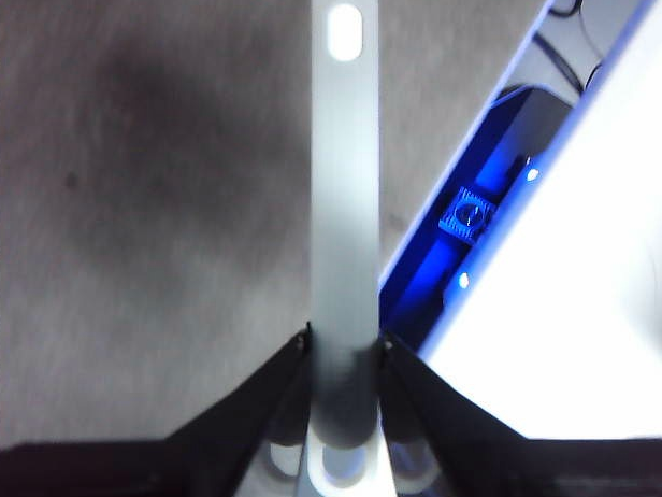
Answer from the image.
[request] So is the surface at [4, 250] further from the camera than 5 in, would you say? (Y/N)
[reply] Y
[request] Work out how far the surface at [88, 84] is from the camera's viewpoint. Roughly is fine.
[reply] 9 in
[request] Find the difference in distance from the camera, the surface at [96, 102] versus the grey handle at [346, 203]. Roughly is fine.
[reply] 5 in
